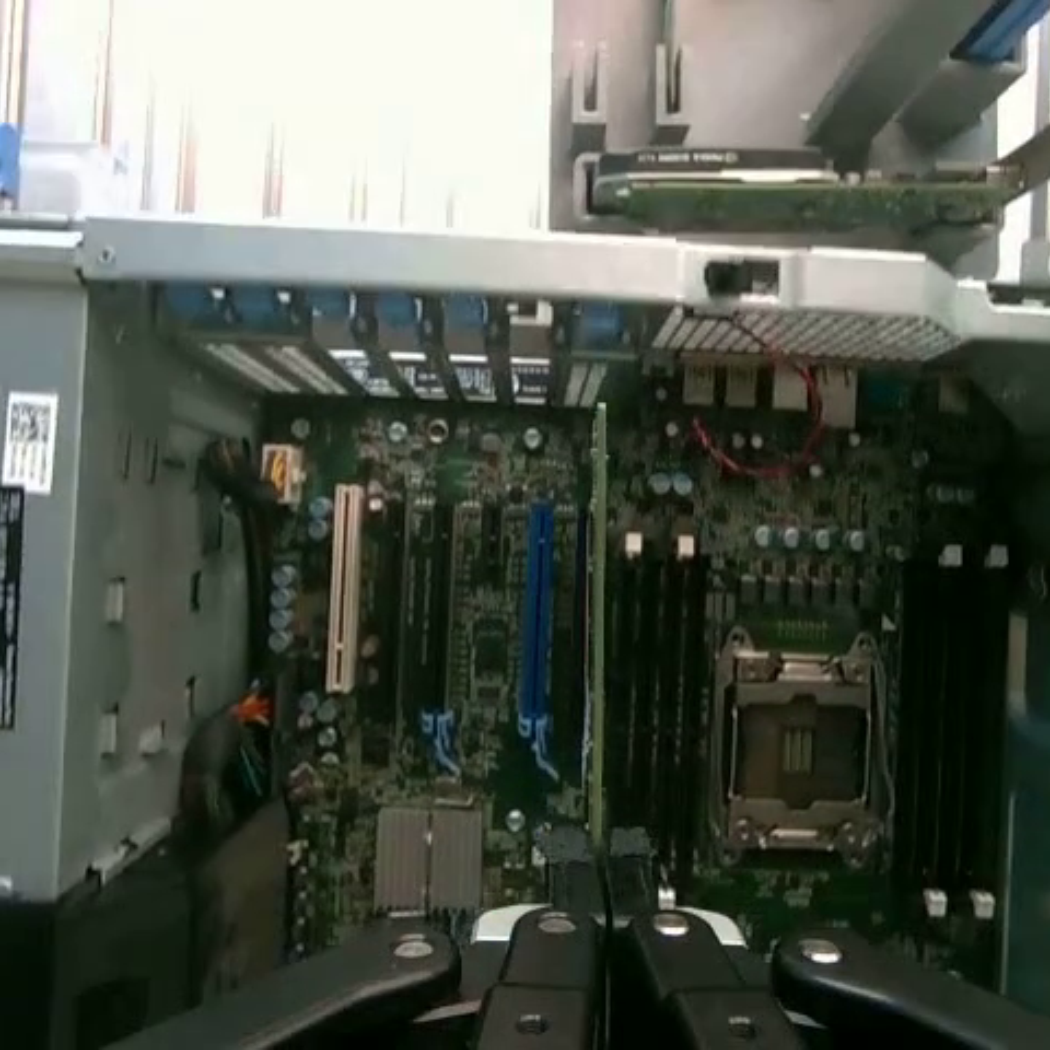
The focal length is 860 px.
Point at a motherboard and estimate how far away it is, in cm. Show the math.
Pixel: (768, 519)
Edge pixels: (272, 653), (996, 668)
Apparent span = √((996 - 272)² + (668 - 653)²) = 724 px
True span ≈ 31.5 cm
Distance = focal length · true span / apparent span = 860 · 31.5 / 724 = 37.4 cm
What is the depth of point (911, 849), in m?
0.37
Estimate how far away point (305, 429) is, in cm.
37.2
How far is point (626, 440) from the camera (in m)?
0.38
